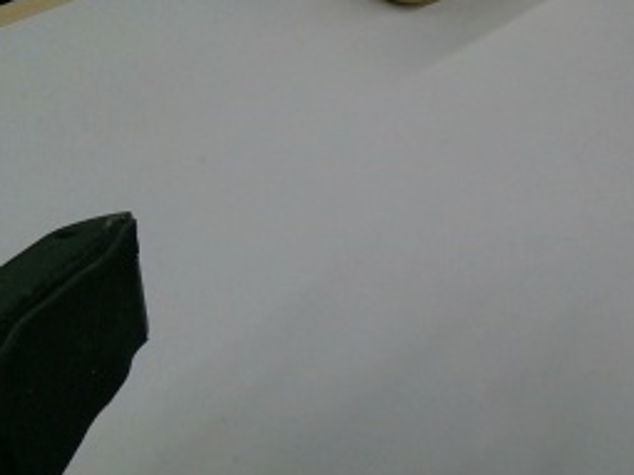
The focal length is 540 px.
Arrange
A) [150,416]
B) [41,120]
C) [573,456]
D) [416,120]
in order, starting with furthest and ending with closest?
[41,120]
[416,120]
[150,416]
[573,456]

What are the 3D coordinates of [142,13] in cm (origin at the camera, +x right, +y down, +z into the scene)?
(-11.1, -14.4, 35.5)

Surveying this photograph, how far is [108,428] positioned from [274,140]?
137 mm

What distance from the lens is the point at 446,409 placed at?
15.0 centimetres

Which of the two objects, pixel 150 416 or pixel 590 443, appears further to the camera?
pixel 150 416

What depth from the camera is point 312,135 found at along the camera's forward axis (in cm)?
24.4

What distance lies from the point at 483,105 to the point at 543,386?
14.2 cm

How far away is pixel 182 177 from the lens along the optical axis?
0.23 metres

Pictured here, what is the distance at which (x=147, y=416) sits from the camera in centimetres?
16.2

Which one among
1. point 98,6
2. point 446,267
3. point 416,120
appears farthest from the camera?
point 98,6

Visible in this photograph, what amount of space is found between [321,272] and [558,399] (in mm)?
86

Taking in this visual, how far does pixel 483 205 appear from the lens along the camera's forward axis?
0.662ft

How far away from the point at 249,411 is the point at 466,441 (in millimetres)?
62

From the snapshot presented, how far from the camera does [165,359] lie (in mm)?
174

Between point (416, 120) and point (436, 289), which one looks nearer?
point (436, 289)

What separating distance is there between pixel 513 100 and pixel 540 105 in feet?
0.04

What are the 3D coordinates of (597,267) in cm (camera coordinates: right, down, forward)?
(9.6, 1.0, 17.5)

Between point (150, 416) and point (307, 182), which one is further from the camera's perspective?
point (307, 182)

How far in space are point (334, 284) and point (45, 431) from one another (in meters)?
0.12

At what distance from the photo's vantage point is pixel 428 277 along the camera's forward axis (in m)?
0.18

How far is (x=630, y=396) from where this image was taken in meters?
0.14

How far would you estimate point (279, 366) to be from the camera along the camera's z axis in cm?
16.7

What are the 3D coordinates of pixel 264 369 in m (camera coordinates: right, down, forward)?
(-0.015, 0.040, 0.167)
